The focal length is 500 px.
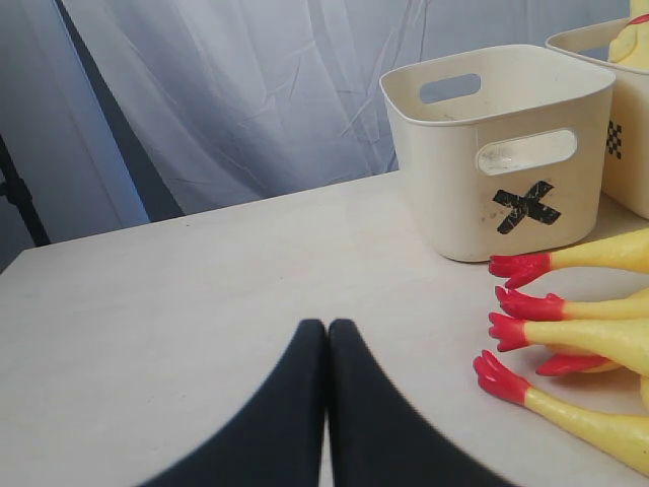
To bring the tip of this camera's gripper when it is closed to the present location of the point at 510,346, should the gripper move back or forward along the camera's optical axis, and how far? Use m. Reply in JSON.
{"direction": "forward", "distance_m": 0.204}

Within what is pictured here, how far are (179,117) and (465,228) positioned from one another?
59.8 centimetres

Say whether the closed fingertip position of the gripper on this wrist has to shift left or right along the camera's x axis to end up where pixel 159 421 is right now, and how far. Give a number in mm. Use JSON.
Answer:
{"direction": "left", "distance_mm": 125}

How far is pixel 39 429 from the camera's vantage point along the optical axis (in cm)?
39.7

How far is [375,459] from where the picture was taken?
64 millimetres

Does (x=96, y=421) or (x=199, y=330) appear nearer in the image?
(x=96, y=421)

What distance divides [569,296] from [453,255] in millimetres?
104

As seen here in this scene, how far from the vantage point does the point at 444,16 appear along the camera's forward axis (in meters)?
0.732

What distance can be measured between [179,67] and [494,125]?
585mm

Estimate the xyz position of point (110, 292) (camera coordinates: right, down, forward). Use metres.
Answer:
(-0.238, 0.080, 0.560)

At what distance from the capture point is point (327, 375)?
9.3 cm

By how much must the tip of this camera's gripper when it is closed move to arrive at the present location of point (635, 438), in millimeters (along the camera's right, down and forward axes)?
(164, 84, 148)

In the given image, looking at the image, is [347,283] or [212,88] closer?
[347,283]

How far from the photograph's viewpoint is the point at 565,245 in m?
0.458

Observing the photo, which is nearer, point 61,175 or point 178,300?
point 178,300

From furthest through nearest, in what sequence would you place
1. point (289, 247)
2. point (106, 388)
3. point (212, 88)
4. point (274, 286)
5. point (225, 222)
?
1. point (212, 88)
2. point (225, 222)
3. point (289, 247)
4. point (274, 286)
5. point (106, 388)

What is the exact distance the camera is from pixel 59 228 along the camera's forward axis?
109.3cm

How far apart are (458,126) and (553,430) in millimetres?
222

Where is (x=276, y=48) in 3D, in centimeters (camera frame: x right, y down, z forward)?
(-7.2, -26.3, 76.5)

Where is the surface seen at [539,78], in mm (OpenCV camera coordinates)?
(233, -153, 541)

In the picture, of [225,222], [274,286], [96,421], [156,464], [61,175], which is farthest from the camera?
[61,175]

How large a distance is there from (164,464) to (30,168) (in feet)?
2.892

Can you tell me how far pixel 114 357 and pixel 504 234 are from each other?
1.214 ft

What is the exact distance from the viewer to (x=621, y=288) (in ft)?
1.327

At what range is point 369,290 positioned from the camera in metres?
0.469

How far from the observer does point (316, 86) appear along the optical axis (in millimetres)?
790

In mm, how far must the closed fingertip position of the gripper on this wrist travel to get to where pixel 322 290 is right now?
366
